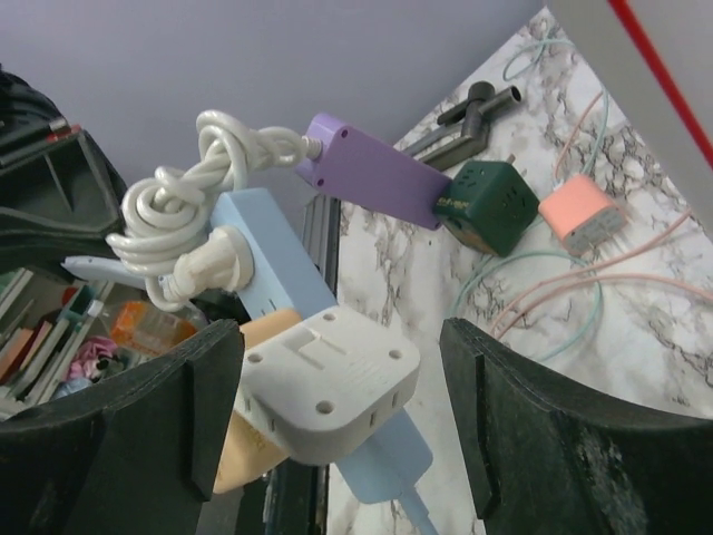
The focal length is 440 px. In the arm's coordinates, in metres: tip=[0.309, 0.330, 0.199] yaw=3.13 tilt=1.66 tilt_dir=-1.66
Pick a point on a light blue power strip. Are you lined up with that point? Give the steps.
Light blue power strip: pixel (382, 470)
Spot straight below the gripper: (398, 362)
Gap right in the picture: about -0.046 m
Gap up in the picture: about -0.016 m
Picture right, in the arm's axes = (cos(yaw), sin(yaw)) = (cos(3.13), sin(3.13)) = (-1.000, 0.012)
Picture up, in the arm's axes = (-sin(yaw), cos(yaw)) = (-0.012, -1.000)
Move = gap right * picture right + gap up * picture up = -0.046 * (-1.000, 0.012) + (-0.016) * (-0.012, -1.000) = (0.046, 0.015) m
Target = tip + move = (0.309, 0.330) + (0.046, 0.015) = (0.355, 0.345) m
Length of the move = sqrt(0.046^2 + 0.015^2) = 0.048 m
Lined up (within 0.02 m)? 0.048 >= 0.02, so no
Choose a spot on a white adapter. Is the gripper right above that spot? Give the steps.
White adapter: pixel (320, 385)
Spot straight below the gripper: (398, 362)
Gap right in the picture: about -0.016 m
Gap up in the picture: about -0.012 m
Picture right, in the arm's axes = (cos(yaw), sin(yaw)) = (cos(3.13), sin(3.13)) = (-1.000, 0.012)
Picture up, in the arm's axes = (-sin(yaw), cos(yaw)) = (-0.012, -1.000)
Move = gap right * picture right + gap up * picture up = -0.016 * (-1.000, 0.012) + (-0.012) * (-0.012, -1.000) = (0.016, 0.012) m
Target = tip + move = (0.309, 0.330) + (0.016, 0.012) = (0.325, 0.342) m
Length of the move = sqrt(0.016^2 + 0.012^2) = 0.02000 m
Lined up (within 0.02 m)? 0.02000 >= 0.02, so no
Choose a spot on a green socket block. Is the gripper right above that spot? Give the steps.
Green socket block: pixel (486, 206)
Spot straight below the gripper: (398, 362)
Gap right in the picture: about 0.018 m
Gap up in the picture: about 0.182 m
Picture right, in the arm's axes = (cos(yaw), sin(yaw)) = (cos(3.13), sin(3.13)) = (-1.000, 0.012)
Picture up, in the arm's axes = (-sin(yaw), cos(yaw)) = (-0.012, -1.000)
Move = gap right * picture right + gap up * picture up = 0.018 * (-1.000, 0.012) + 0.182 * (-0.012, -1.000) = (-0.020, -0.182) m
Target = tip + move = (0.309, 0.330) + (-0.020, -0.182) = (0.289, 0.148) m
Length of the move = sqrt((-0.020)^2 + (-0.182)^2) = 0.183 m
Lined up (within 0.02 m)? 0.183 >= 0.02, so no
